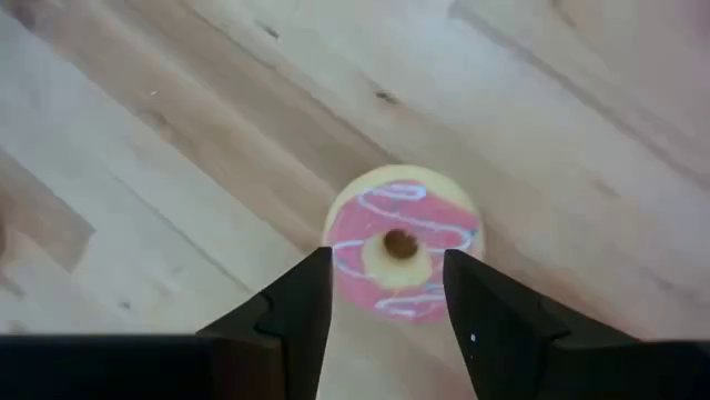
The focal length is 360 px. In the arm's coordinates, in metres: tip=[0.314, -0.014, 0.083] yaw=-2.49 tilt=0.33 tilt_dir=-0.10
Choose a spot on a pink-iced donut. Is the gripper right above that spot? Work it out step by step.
Pink-iced donut: pixel (402, 247)
Going straight down, the gripper lands at: (411, 223)
Error right in the image ≈ -0.005 m
Error up in the image ≈ -0.015 m
Image right, in the arm's axes = (cos(yaw), sin(yaw)) = (cos(-2.49), sin(-2.49)) = (-0.795, -0.606)
Image up, in the arm's axes = (-sin(yaw), cos(yaw)) = (0.606, -0.795)
Move = error right · image right + error up · image up = -0.005 · (-0.795, -0.606) + (-0.015) · (0.606, -0.795) = (-0.005, 0.015) m
Target = tip + move = (0.314, -0.014) + (-0.005, 0.015) = (0.309, 0.001) m
Length of the move = √((-0.005)² + 0.015²) = 0.016 m
Lined up (within 0.02 m)? 0.016 < 0.02, so yes
